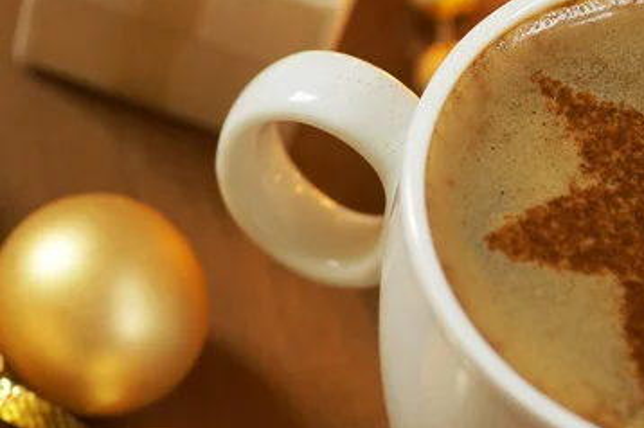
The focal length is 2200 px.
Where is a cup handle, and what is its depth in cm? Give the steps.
Position in the image: (286, 187)
Edge pixels: (303, 274), (322, 51)
Apparent size = sqrt((322 - 303)^2 + (274 - 51)^2) = 224 px
True size: about 3.4 cm
Distance = focal length * true size / apparent size = 2200 * 3.4 / 224 = 33.4 cm
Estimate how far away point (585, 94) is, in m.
0.317
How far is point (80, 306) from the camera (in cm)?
33.3
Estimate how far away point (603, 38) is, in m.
0.322
